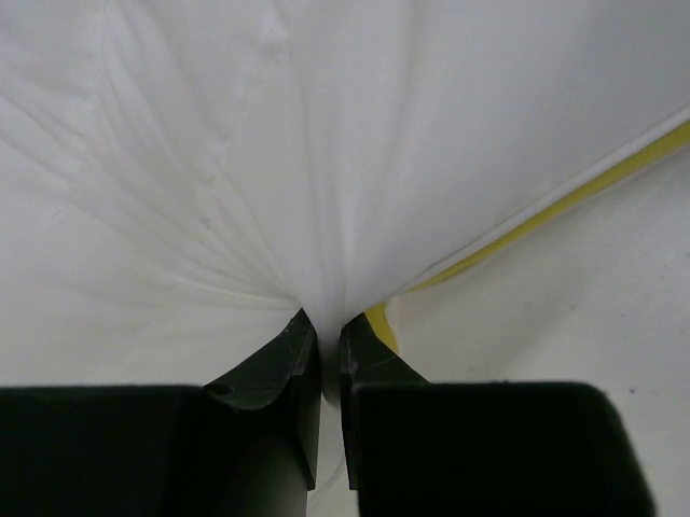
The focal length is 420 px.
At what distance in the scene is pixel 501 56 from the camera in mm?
162

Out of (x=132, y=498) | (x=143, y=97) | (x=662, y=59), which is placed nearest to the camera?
(x=132, y=498)

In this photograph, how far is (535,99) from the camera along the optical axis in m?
0.163

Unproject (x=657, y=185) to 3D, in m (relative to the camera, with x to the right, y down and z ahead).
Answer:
(0.124, -0.032, 0.168)

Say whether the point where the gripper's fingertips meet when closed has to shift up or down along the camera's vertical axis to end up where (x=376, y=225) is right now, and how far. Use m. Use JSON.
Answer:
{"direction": "up", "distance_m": 0.032}

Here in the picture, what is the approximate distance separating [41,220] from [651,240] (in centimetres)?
32.2

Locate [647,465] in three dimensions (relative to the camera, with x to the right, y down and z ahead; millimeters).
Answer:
(135, 91, 189)

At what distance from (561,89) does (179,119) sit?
0.176 m

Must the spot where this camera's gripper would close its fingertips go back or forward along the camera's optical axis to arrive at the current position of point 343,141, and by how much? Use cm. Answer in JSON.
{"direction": "forward", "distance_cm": 3.4}

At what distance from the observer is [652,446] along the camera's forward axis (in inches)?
7.34

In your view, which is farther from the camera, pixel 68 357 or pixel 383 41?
pixel 68 357

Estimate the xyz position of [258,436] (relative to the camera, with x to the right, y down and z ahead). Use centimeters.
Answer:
(-1.0, 2.0, 4.8)

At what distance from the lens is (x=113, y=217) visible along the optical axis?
23.7 centimetres

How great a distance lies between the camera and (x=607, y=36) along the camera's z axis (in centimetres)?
15.2

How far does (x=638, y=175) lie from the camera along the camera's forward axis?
16.9 cm

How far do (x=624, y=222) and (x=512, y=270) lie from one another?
0.160ft

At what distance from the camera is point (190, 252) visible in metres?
0.220

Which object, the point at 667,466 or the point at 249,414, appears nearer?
the point at 249,414

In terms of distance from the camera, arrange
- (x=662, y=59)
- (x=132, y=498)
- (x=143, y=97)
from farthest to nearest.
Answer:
(x=143, y=97), (x=662, y=59), (x=132, y=498)

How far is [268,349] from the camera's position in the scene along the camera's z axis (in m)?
0.099

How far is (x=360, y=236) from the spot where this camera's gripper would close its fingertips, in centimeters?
3.8

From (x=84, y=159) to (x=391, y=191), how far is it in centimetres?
18.4

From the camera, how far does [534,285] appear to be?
0.630ft

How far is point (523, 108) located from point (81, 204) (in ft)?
0.787

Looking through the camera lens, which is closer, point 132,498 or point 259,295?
point 132,498

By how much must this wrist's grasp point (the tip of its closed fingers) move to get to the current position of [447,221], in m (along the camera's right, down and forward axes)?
(0.047, -0.034, 0.024)

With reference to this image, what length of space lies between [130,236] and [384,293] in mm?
155
